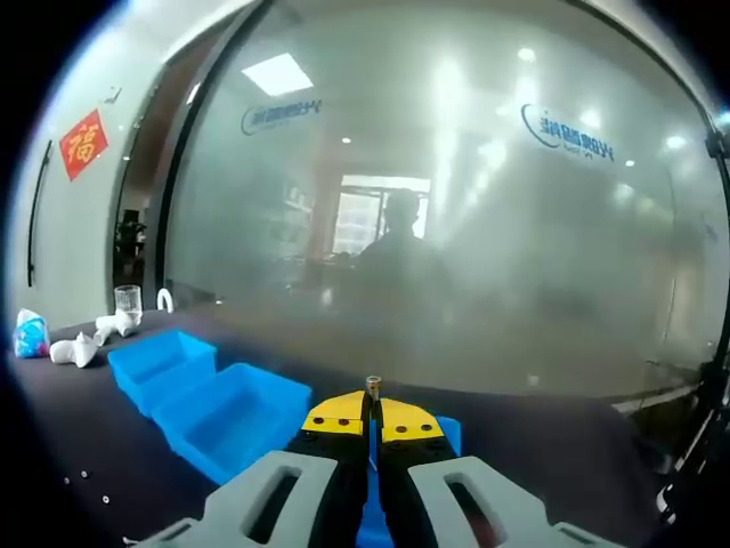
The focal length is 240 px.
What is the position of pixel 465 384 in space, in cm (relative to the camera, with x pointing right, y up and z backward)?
(16.0, -18.8, -39.4)

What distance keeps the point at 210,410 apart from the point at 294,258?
0.31 metres

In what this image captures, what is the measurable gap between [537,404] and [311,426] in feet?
1.42

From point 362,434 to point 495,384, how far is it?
406mm

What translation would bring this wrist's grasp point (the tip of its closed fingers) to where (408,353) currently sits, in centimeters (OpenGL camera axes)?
(4.2, -7.1, -28.2)

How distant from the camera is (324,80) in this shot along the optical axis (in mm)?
394

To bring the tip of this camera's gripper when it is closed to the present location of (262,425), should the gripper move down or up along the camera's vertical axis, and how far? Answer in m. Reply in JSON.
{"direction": "down", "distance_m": 0.120}

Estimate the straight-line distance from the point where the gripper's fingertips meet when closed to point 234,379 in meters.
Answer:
0.25

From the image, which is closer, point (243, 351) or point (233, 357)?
point (233, 357)

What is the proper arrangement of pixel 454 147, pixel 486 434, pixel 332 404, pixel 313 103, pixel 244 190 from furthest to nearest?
1. pixel 244 190
2. pixel 313 103
3. pixel 454 147
4. pixel 486 434
5. pixel 332 404

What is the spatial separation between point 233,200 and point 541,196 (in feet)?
2.08

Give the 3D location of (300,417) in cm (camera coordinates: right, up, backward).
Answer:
(-8.5, -14.9, -22.5)

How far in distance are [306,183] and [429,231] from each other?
24.8 cm

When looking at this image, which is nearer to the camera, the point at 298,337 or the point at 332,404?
the point at 332,404

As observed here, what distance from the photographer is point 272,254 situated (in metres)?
0.45

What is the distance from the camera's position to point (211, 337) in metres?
0.43

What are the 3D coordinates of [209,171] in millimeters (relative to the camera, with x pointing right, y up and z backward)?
(-452, 293, -482)

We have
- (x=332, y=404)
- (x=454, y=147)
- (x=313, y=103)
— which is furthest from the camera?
(x=313, y=103)

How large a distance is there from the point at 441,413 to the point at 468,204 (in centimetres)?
33.1

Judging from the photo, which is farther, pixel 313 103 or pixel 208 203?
pixel 208 203

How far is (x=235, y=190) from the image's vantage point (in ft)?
1.52

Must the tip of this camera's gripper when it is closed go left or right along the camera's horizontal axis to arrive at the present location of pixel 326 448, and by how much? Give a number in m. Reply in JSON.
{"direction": "left", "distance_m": 0.027}

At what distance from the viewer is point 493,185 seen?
352mm

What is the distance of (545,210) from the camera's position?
1.097 feet

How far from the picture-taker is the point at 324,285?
43.2 centimetres

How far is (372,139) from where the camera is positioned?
38.7cm

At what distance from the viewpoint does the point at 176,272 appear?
1.778ft
